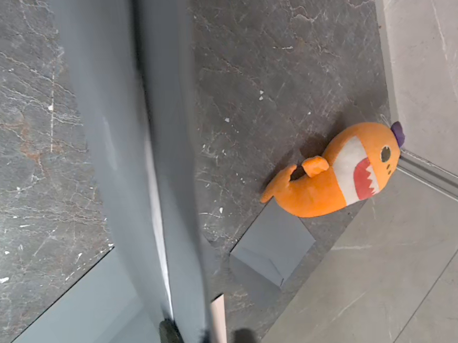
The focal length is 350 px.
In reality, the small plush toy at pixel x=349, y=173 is 8 cm wide.
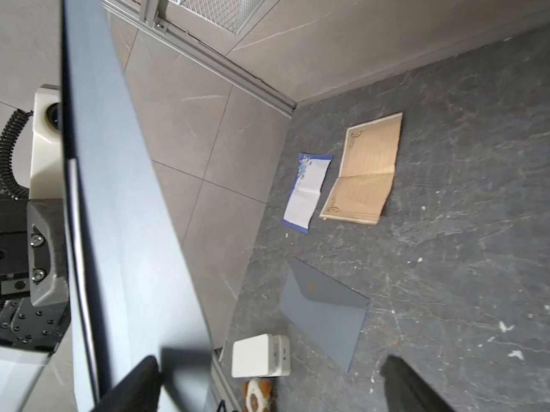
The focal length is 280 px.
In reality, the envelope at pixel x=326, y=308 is 11 cm wide.
